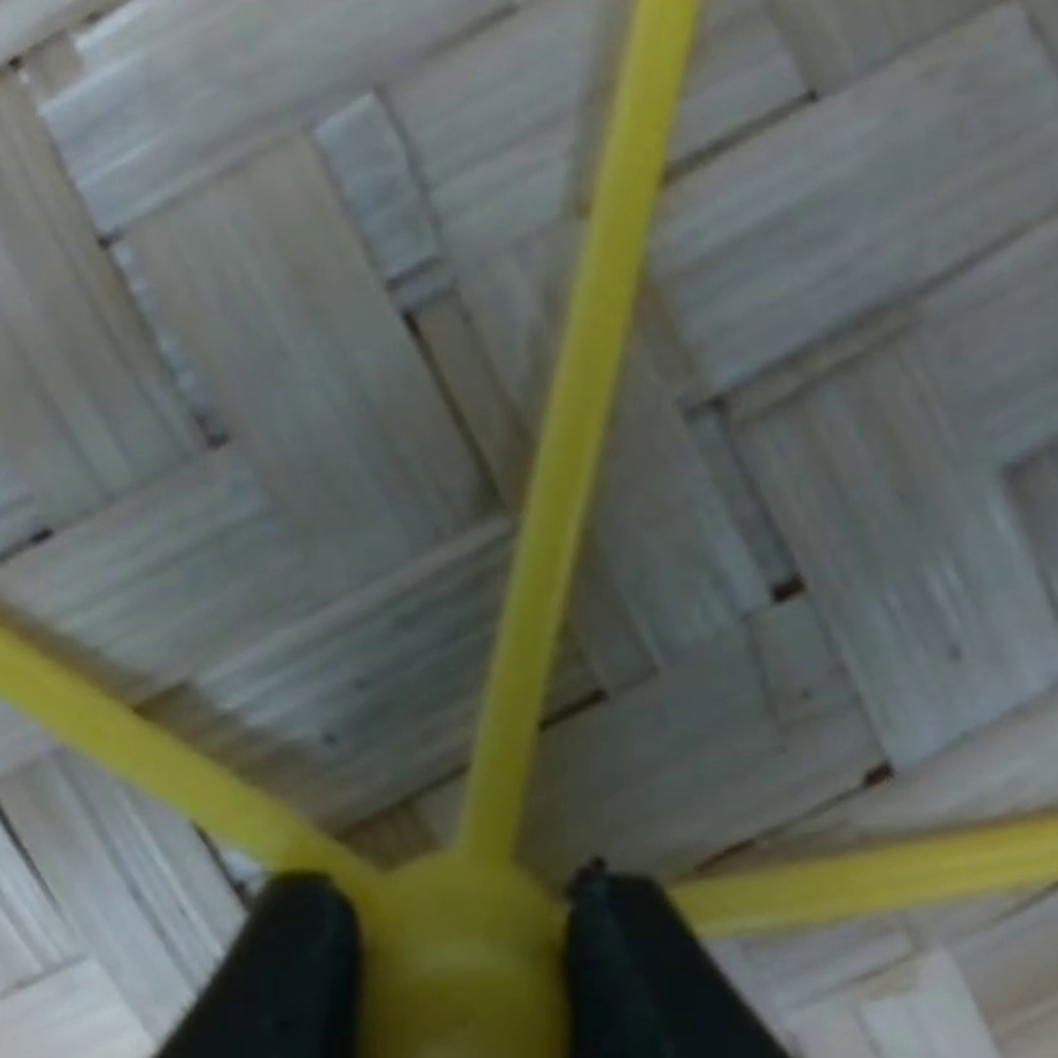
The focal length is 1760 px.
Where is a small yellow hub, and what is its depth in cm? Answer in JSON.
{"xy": [462, 918], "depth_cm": 10.7}
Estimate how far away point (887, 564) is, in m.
0.12
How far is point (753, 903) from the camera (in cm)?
12.1
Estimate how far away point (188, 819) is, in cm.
11.8
